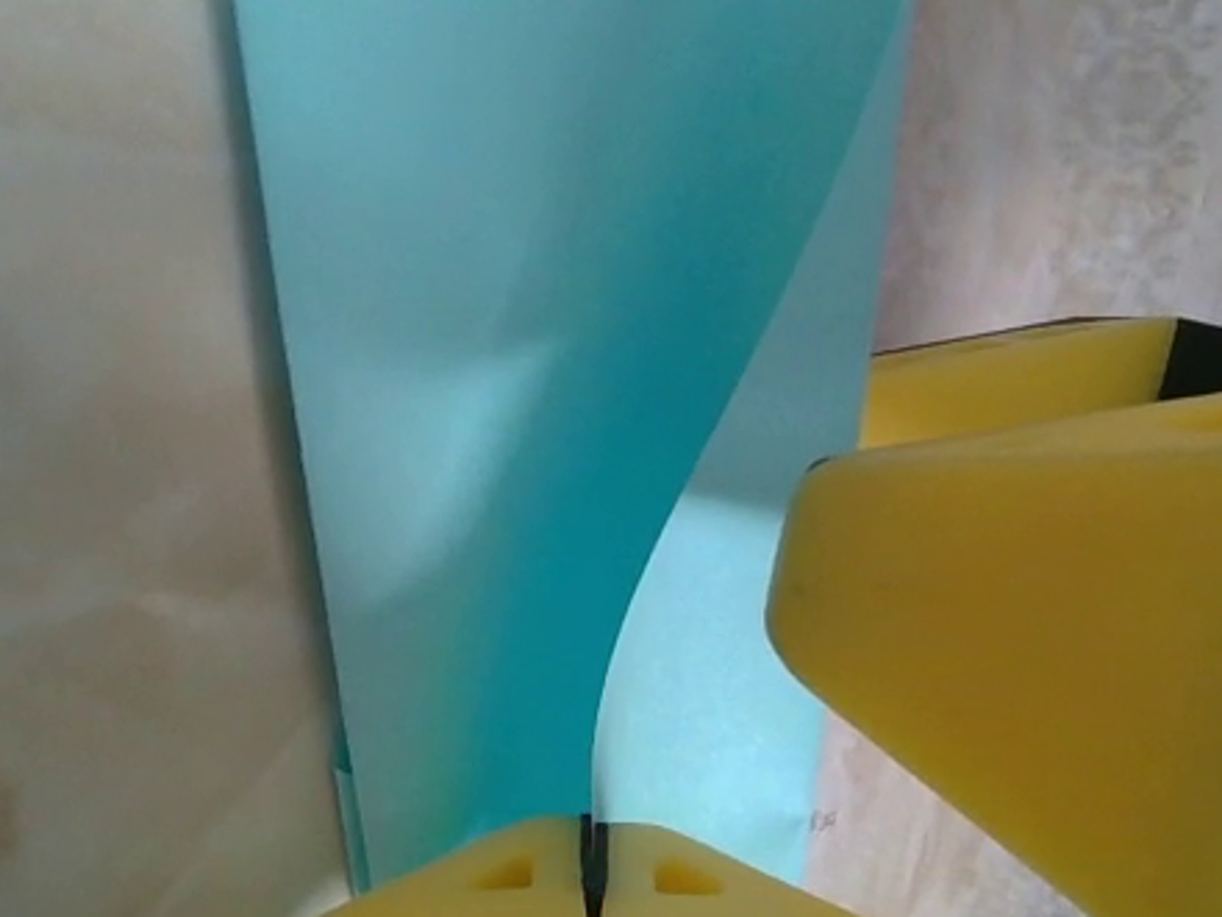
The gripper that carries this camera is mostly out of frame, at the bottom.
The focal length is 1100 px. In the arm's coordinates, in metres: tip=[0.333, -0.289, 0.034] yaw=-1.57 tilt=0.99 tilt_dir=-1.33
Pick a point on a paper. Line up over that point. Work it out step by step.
Paper: at (579, 198)
Spot straight below the gripper: (453, 823)
Gap right in the picture ≈ 0.017 m
Gap up in the picture ≈ 0.057 m
Picture right, in the arm's axes = (cos(yaw), sin(yaw)) = (cos(-1.57), sin(-1.57)) = (0.001, -1.000)
Picture up, in the arm's axes = (-sin(yaw), cos(yaw)) = (1.000, 0.001)
Move = gap right × picture right + gap up × picture up = 0.017 × (0.001, -1.000) + 0.057 × (1.000, 0.001) = (0.057, -0.017) m
Goal = tip + move = (0.333, -0.289) + (0.057, -0.017) = (0.390, -0.306) m
Distance to move = √(0.057² + (-0.017)²) = 0.059 m
Lined up to begin with (within 0.02 m)? 0.059 ≥ 0.02, so no
